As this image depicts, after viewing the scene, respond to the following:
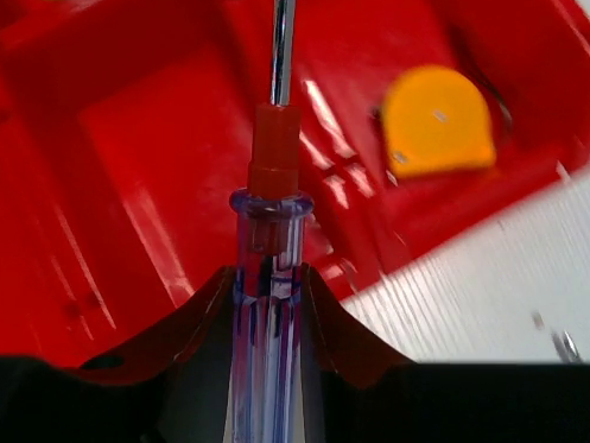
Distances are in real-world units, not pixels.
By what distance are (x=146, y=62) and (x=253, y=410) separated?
202mm

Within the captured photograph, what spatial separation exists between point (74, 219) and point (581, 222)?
0.868ft

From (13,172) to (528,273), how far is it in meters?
0.264

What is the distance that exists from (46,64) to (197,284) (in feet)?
0.441

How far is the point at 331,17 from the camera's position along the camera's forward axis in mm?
274

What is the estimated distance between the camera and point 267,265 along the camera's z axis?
130 mm

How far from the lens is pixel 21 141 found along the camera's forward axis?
0.196 metres

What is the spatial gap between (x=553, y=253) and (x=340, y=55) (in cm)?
16.6

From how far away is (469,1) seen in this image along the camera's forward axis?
244 millimetres

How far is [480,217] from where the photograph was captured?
230mm

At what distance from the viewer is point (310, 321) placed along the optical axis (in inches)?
3.96

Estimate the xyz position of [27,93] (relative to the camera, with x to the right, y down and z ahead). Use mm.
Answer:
(-129, -62, 222)

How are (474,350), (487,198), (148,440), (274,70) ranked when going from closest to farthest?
(148,440) → (274,70) → (487,198) → (474,350)

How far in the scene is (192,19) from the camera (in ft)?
0.791

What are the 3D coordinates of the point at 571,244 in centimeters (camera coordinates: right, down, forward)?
(15.6, 1.3, 26.1)

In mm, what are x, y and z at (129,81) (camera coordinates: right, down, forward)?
(-96, -81, 269)

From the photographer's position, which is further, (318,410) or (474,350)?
(474,350)

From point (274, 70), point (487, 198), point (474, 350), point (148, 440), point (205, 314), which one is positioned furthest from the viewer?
point (474, 350)

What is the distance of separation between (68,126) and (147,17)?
0.081 m

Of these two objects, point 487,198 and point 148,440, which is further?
point 487,198

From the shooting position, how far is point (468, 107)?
0.247 meters

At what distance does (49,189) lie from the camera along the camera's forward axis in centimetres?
19.5

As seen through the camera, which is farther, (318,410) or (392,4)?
(392,4)
